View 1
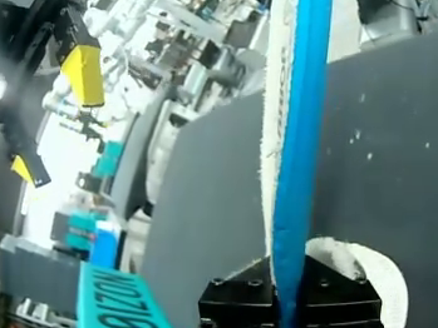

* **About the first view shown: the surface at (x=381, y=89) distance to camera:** 19 cm
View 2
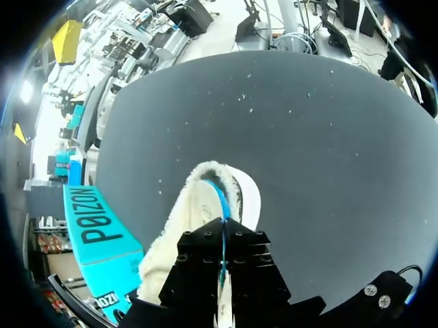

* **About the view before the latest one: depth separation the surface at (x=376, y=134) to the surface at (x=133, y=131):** 182 cm
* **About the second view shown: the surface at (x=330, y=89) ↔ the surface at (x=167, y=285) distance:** 24 cm
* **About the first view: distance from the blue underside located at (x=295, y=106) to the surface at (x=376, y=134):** 16 cm
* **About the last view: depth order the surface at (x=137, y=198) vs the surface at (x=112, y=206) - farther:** the surface at (x=112, y=206)
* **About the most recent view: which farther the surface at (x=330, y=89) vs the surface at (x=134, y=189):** the surface at (x=134, y=189)
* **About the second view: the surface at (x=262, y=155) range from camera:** 16 cm
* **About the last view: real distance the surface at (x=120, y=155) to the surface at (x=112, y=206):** 15 cm
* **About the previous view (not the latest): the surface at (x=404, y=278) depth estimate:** 12 cm
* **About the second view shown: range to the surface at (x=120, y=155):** 31 cm
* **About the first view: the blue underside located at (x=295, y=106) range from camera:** 6 cm
